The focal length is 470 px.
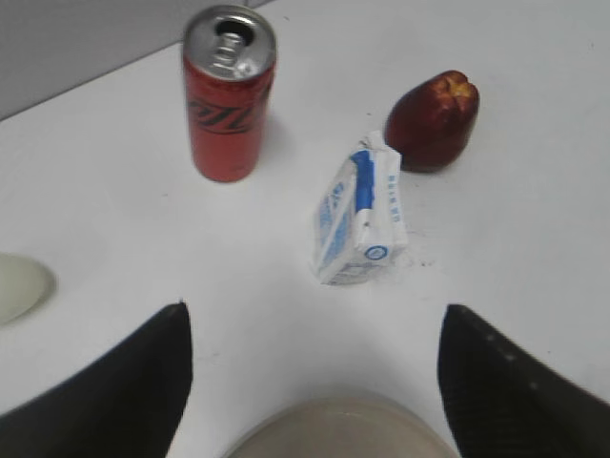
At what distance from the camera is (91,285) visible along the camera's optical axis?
339mm

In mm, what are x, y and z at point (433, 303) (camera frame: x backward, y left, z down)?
(-390, -104, 73)

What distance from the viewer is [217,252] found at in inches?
14.47

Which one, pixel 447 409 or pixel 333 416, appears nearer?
pixel 447 409

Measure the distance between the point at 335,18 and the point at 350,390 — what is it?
1.163 ft

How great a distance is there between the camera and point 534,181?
1.497ft

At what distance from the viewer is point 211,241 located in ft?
1.213

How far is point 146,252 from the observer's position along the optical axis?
1.166ft

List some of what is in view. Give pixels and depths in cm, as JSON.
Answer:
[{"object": "pale egg", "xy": [17, 287], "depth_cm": 32.8}, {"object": "tall red soda can", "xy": [227, 94], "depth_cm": 28.1}, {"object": "dark red fruit", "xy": [431, 120], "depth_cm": 37.5}, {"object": "plate", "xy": [342, 433], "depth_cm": 31.7}]

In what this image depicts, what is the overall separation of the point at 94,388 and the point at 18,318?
0.295m

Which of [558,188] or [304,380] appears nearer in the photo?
[304,380]

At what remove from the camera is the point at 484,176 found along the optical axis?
44.7 cm

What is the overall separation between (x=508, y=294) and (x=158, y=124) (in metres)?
0.332

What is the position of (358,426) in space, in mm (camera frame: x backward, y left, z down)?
(-320, -35, 143)

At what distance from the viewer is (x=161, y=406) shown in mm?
99

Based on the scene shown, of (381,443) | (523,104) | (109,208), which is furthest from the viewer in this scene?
(523,104)

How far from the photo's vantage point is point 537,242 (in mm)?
432

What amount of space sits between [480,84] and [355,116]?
14.7 centimetres
